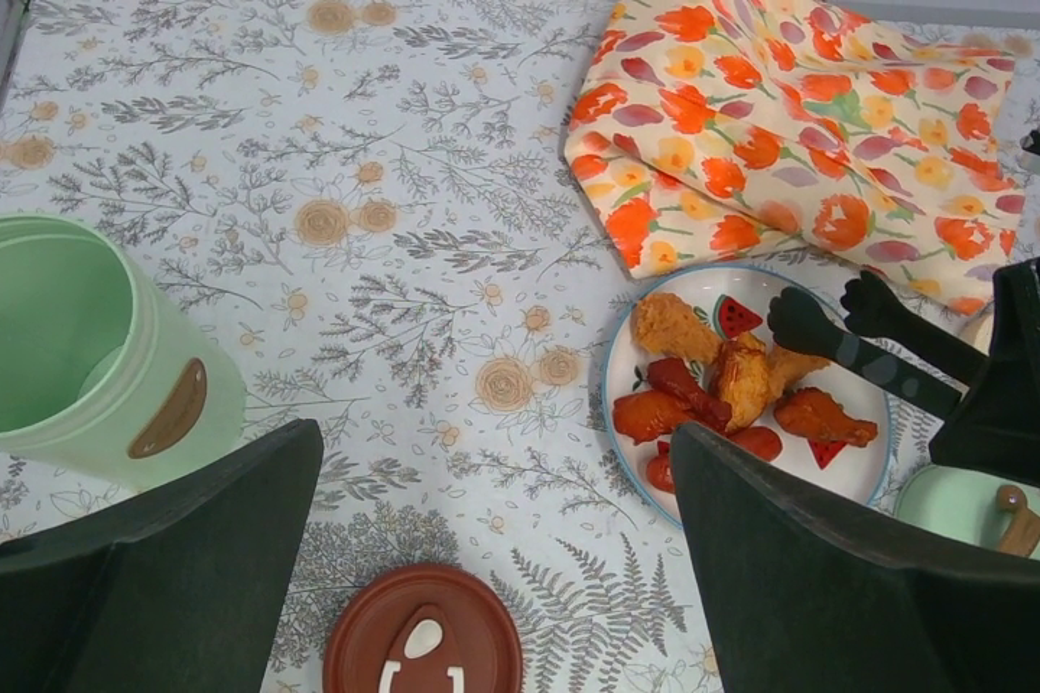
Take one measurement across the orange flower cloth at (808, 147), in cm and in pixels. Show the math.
Real span ≈ 35.6 cm
Edge pixels: (571, 121), (1000, 168)
Apparent span = sqrt((1000 - 571)^2 + (168 - 121)^2) = 432 px
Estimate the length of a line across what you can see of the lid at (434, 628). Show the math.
Real span ≈ 10.4 cm
Edge pixels: (334, 628), (514, 628)
Apparent span = 514 - 334 = 180 px
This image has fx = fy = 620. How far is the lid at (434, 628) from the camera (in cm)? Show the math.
Depth = focal length * real span / apparent span = 620 * 10.4 / 180 = 35.8 cm
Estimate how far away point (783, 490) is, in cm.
9.9
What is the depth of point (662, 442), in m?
0.417
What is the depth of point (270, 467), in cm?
11.7
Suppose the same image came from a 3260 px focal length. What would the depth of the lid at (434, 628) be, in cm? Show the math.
Depth = focal length * real span / apparent span = 3260 * 10.4 / 180 = 188.4 cm
